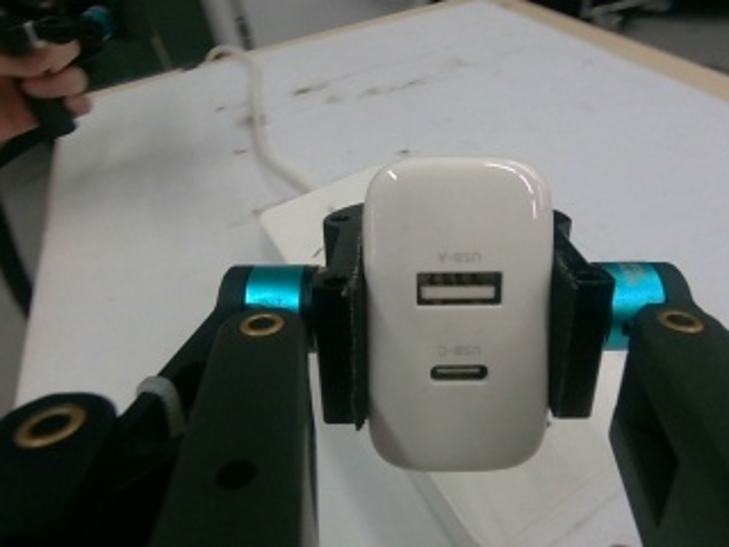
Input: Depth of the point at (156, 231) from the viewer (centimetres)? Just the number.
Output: 34.6
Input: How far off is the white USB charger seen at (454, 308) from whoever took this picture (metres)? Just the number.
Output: 0.093
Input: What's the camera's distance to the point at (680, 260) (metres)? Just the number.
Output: 0.251
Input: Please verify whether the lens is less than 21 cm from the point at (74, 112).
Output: no
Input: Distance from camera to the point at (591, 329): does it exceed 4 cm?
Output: yes
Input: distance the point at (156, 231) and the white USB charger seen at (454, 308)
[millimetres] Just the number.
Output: 300
